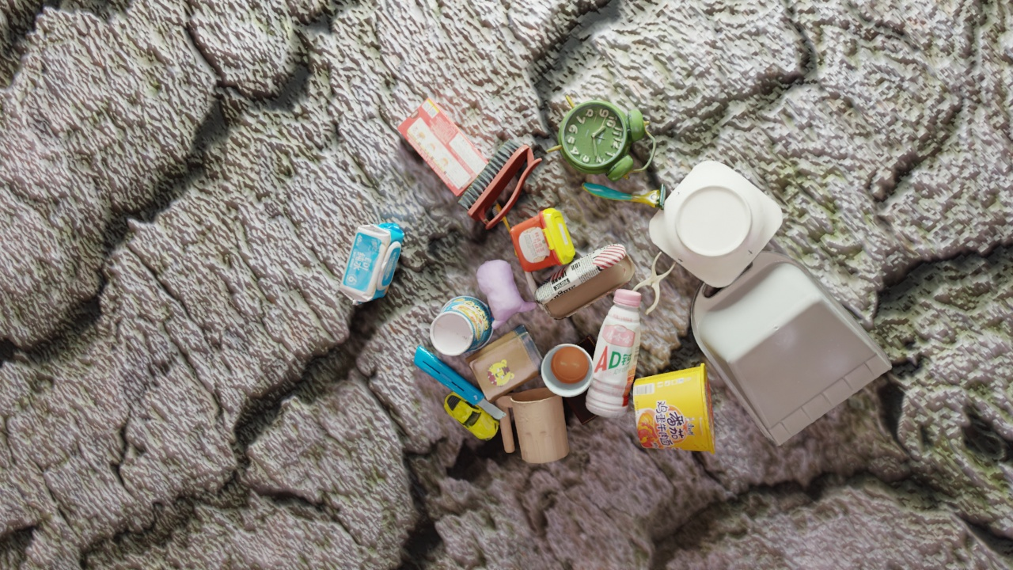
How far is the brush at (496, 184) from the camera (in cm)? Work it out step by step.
Edge pixels: (531, 146), (470, 218)
Real size across the line of sight ≈ 15.0 cm
Apparent size = √((531 - 470)² + (218 - 146)²) = 94 px
Focal length ≈ 730 px
Distance from the camera = focal length × real size / apparent size = 730 × 15.0 / 94 = 116.5 cm
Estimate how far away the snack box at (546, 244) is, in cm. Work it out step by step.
Edge pixels: (543, 209), (562, 265)
Real size across the line of sight ≈ 9.3 cm
Apparent size = √((562 - 543)² + (265 - 209)²) = 59 px
Distance from the camera = focal length × real size / apparent size = 730 × 9.3 / 59 = 115.1 cm
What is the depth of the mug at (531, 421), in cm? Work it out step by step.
Edge pixels: (526, 389), (541, 463)
Real size across the line of sight ≈ 12.5 cm
Apparent size = √((541 - 526)² + (463 - 389)²) = 76 px
Distance from the camera = focal length × real size / apparent size = 730 × 12.5 / 76 = 120.1 cm
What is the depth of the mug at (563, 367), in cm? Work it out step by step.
Edge pixels: (566, 343), (566, 397)
Real size across the line of sight ≈ 8.4 cm
Apparent size = 397 - 343 = 54 px
Distance from the camera = focal length × real size / apparent size = 730 × 8.4 / 54 = 113.6 cm
